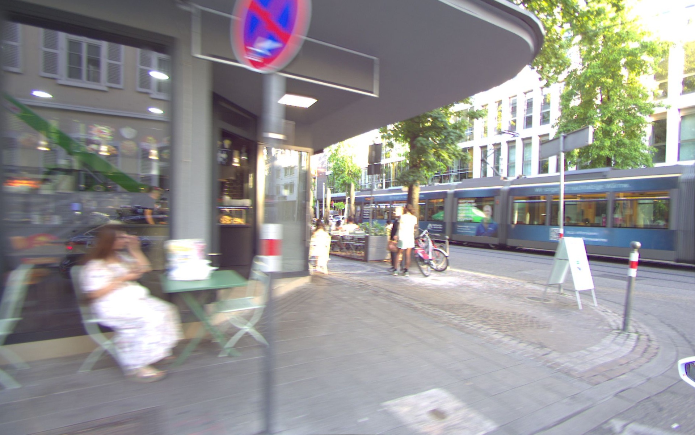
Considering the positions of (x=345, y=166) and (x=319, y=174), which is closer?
(x=345, y=166)

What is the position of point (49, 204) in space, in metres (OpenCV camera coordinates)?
(-7.13, -0.35, 8.45)

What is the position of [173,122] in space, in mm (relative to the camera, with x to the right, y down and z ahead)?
(-1835, -973, 3713)

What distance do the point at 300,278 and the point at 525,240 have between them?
12.6 metres

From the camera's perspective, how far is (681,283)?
8.65 meters

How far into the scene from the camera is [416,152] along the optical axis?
999cm

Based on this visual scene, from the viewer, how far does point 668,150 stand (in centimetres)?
1993

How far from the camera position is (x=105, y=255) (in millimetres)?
3152

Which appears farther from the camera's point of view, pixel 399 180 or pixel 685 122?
pixel 685 122

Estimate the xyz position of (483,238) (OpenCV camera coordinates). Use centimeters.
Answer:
(662, 89, 1772)

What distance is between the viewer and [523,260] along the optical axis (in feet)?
40.9

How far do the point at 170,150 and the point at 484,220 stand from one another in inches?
647

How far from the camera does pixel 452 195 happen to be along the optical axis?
19631mm

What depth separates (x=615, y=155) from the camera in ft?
60.0

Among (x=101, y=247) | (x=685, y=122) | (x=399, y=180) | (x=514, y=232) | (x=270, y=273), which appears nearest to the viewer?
(x=101, y=247)

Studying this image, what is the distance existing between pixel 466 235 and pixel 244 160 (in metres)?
12.6

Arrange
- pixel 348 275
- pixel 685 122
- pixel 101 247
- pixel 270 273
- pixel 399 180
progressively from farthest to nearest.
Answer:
pixel 685 122, pixel 399 180, pixel 348 275, pixel 270 273, pixel 101 247

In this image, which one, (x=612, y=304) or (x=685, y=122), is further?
(x=685, y=122)

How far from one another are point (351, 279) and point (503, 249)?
36.7ft

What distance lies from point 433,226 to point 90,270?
1910 cm

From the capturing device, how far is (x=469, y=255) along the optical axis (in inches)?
534

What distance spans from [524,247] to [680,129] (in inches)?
467

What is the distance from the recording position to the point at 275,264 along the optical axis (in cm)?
659
